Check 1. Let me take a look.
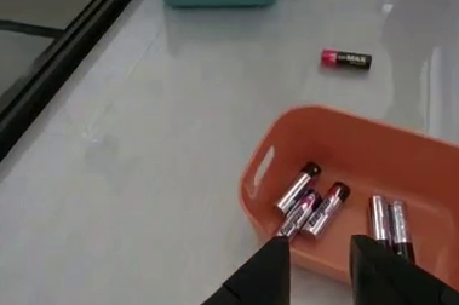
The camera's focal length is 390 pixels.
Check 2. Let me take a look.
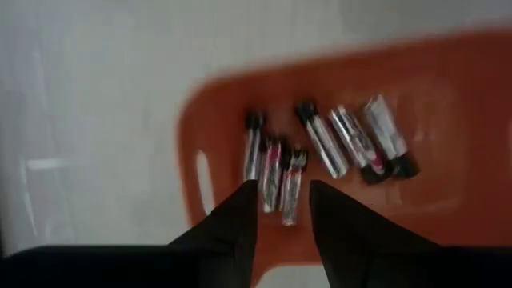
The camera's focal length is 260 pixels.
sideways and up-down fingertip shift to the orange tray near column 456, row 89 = right by 9.4 cm and up by 3.8 cm
